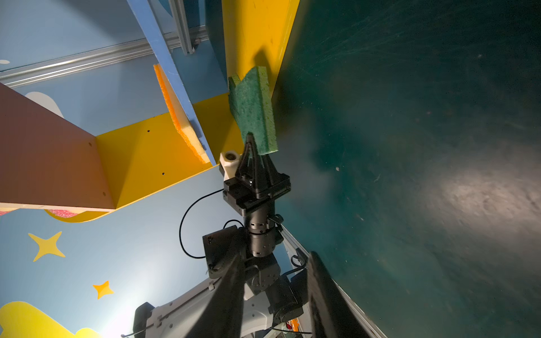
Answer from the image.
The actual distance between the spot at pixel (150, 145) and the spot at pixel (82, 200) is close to 19.5 centimetres.
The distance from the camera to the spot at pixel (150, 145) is 53.8 centimetres.
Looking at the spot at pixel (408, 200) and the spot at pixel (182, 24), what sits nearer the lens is the spot at pixel (408, 200).
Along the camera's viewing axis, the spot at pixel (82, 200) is 38.3 centimetres out.
